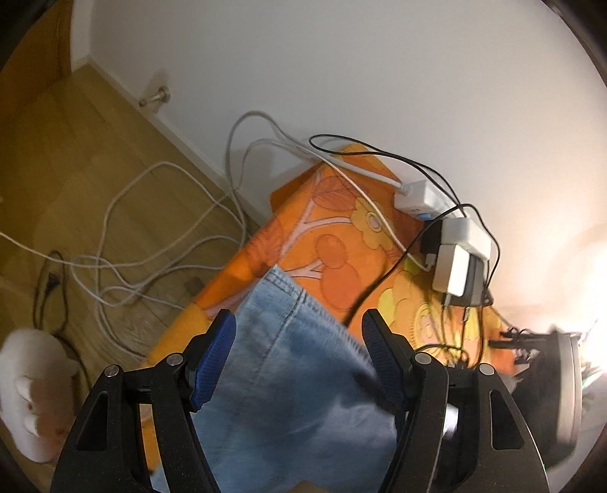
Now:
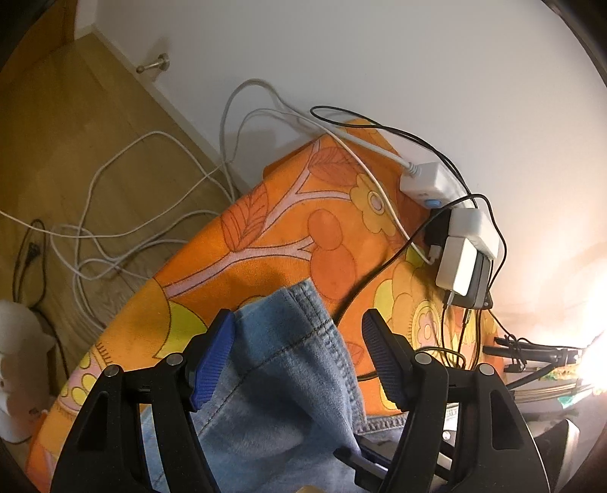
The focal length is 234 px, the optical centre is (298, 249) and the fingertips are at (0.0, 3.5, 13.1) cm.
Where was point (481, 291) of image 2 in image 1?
[477, 290]
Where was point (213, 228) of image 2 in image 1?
[239, 259]
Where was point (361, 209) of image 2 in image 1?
[361, 230]
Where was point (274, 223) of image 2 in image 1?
[289, 250]
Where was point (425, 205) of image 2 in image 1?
[419, 218]
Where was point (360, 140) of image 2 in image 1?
[355, 167]
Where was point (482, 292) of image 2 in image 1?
[478, 291]
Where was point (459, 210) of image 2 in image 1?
[450, 220]
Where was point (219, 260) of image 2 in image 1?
[246, 285]
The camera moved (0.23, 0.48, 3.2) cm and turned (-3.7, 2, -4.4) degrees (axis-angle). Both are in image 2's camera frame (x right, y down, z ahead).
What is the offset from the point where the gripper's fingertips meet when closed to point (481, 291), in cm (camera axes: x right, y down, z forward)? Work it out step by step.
Match in image 1: (477, 290)
Lens distortion: too large to triangulate
Depth ≈ 19.9 cm
Right of the camera ≈ 20.4 cm
Down from the camera ≈ 4.7 cm
From the fingertips = (right, down, depth) - fingertips = (20.4, 4.7, 19.9) - (0.0, 3.5, 13.1) = (20.4, 1.2, 6.8) cm
Between the fingers? no
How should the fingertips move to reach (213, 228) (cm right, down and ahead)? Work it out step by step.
Match in image 1: (239, 259)
Lens distortion: too large to triangulate
Depth ≈ 12.7 cm
Right of the camera ≈ -4.9 cm
Down from the camera ≈ -1.2 cm
From the fingertips = (right, down, depth) - fingertips = (-4.9, -1.2, 12.7) - (0.0, 3.5, 13.1) = (-4.9, -4.7, -0.4) cm
Between the fingers? no
